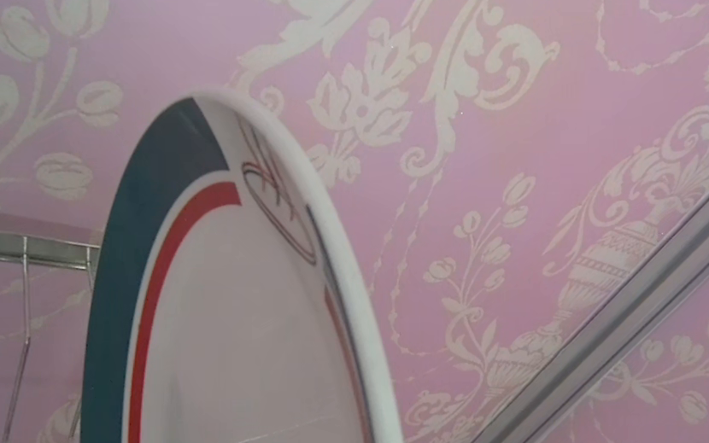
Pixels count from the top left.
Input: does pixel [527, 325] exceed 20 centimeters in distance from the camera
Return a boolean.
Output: true
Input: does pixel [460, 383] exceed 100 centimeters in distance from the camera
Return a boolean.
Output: false
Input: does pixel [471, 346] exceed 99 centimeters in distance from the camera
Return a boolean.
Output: false
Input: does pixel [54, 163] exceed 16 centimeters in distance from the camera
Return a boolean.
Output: true
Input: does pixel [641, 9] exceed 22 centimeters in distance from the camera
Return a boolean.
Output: true
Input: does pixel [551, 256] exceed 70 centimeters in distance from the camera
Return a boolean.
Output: false
